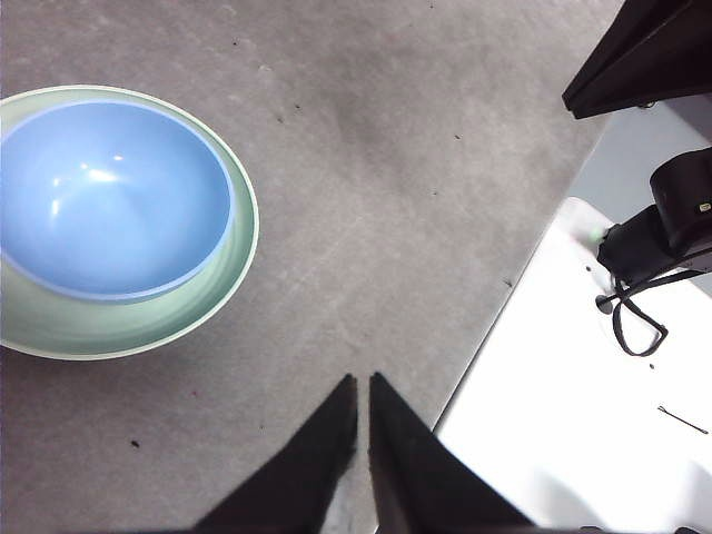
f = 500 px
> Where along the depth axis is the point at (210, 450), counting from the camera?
About 31.1 centimetres from the camera.
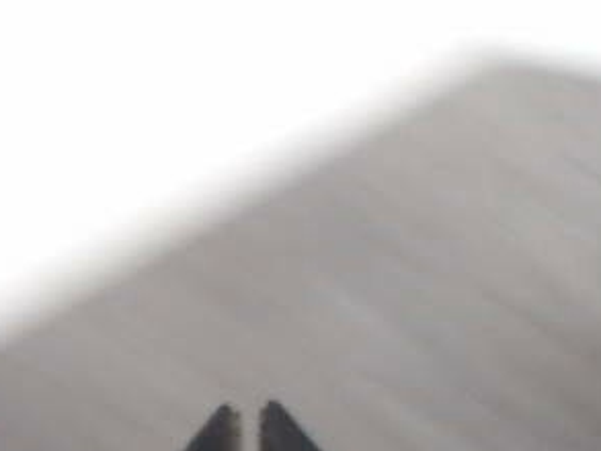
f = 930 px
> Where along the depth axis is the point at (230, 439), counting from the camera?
About 11.6 centimetres from the camera.
